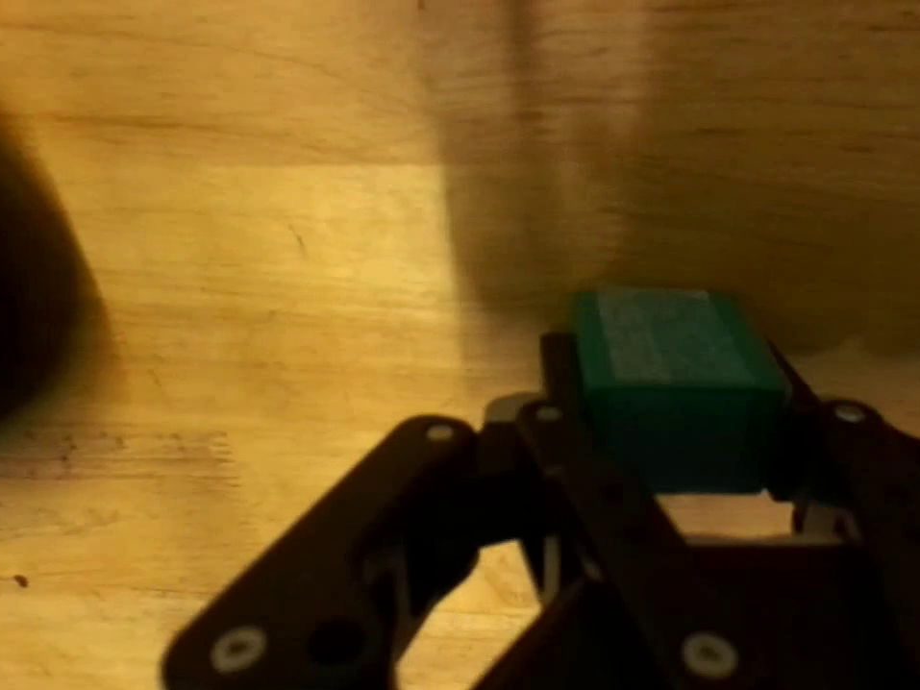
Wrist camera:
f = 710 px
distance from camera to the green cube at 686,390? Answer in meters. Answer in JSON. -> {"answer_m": 0.134}
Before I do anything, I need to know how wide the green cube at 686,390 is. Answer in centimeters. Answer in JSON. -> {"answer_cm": 4.0}
